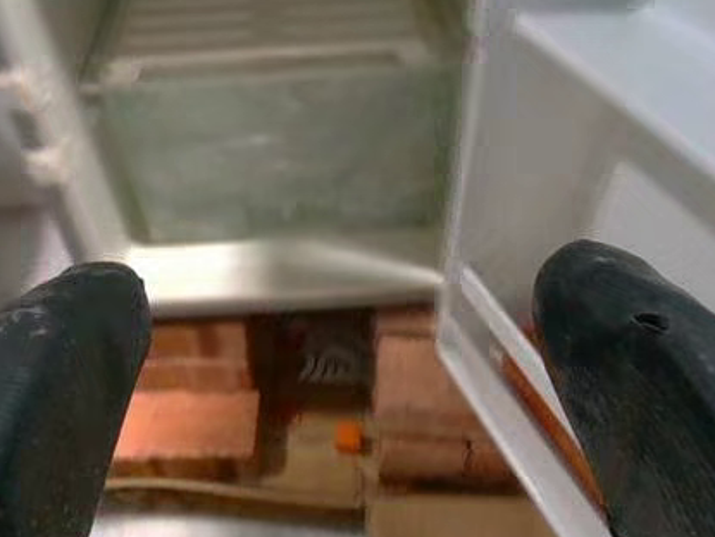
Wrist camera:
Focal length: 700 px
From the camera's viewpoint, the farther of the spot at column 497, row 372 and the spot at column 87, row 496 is the spot at column 497, row 372.
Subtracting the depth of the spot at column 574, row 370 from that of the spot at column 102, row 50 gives fifty-five centimetres.
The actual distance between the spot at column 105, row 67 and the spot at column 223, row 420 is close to forty-four centimetres.
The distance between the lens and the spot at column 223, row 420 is eighty-five centimetres.
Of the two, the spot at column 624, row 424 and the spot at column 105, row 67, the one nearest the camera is the spot at column 624, row 424.
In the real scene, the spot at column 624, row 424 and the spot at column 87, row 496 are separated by six centimetres, point to point.
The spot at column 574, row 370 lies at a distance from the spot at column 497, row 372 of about forty-eight centimetres.
